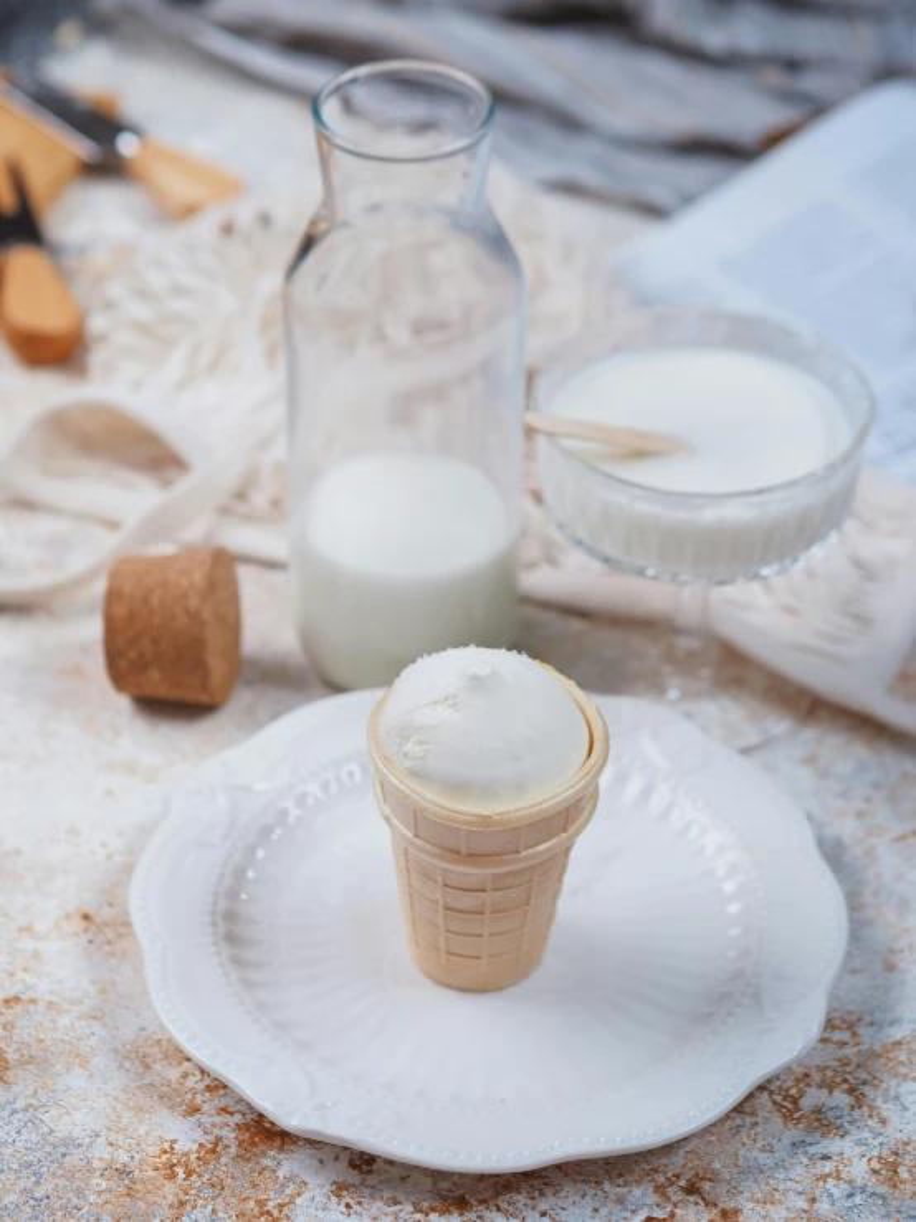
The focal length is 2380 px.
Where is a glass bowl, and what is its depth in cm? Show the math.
Location: (701, 520)
Endpoints: (691, 308), (718, 735)
Size in pixels = sqrt((718 - 691)**2 + (735 - 308)**2) = 428 px
Actual size ~ 12.9 cm
Distance from the camera = focal length * actual size / size in pixels = 2380 * 12.9 / 428 = 71.7 cm
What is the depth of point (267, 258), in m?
0.908
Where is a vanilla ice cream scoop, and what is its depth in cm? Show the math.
Location: (483, 728)
Endpoints: (382, 710), (589, 748)
Size in pixels = sqrt((589 - 382)**2 + (748 - 710)**2) = 210 px
Actual size ~ 5.2 cm
Distance from the camera = focal length * actual size / size in pixels = 2380 * 5.2 / 210 = 58.9 cm
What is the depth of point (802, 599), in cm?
78.6
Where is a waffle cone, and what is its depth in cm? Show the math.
Location: (485, 867)
Endpoints: (432, 979), (564, 678)
Size in pixels = sqrt((564 - 432)**2 + (979 - 678)**2) = 329 px
Actual size ~ 8.4 cm
Distance from the camera = focal length * actual size / size in pixels = 2380 * 8.4 / 329 = 60.8 cm
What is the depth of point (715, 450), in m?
0.727
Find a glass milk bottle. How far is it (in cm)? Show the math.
Location: (405, 379)
Endpoints: (386, 682), (405, 62)
Size in pixels = sqrt((405 - 386)**2 + (682 - 62)**2) = 620 px
Actual size ~ 19.4 cm
Distance from the camera = focal length * actual size / size in pixels = 2380 * 19.4 / 620 = 74.5 cm
